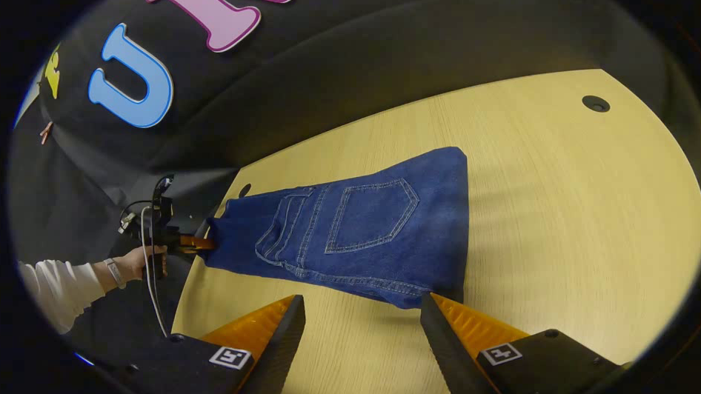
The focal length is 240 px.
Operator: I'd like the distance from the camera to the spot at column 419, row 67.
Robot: 36.7 cm
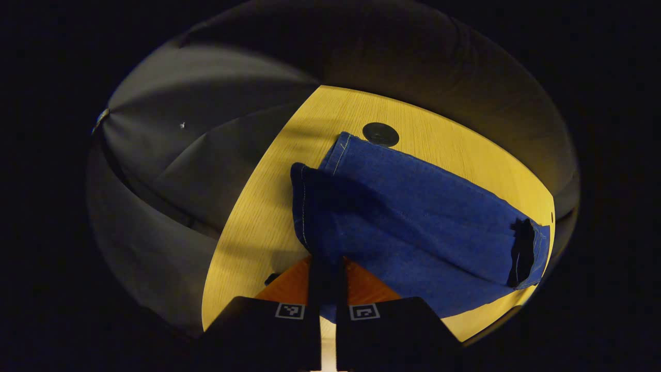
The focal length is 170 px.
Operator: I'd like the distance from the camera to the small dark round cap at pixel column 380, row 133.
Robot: 23.8 cm
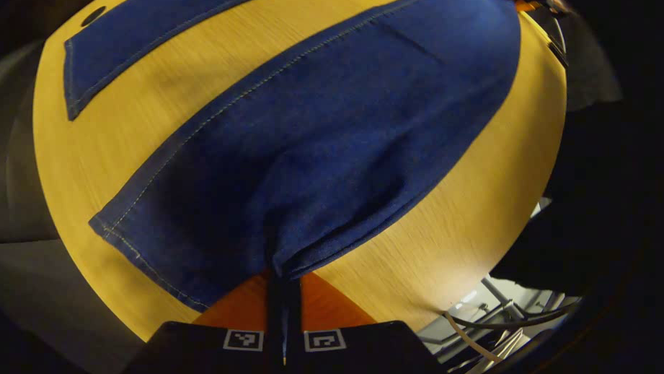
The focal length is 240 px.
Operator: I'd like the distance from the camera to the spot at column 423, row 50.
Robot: 17.0 cm
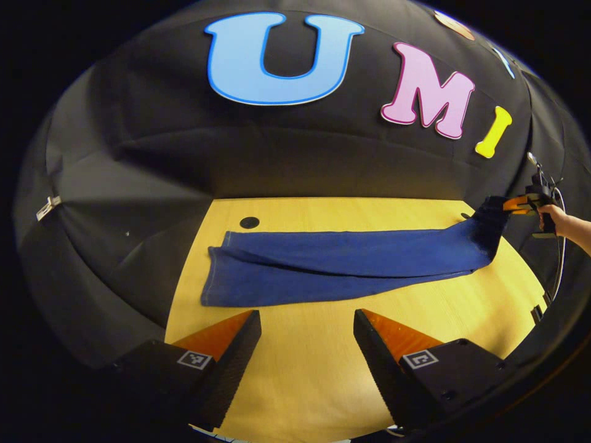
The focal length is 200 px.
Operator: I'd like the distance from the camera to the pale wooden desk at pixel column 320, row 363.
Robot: 23.5 cm
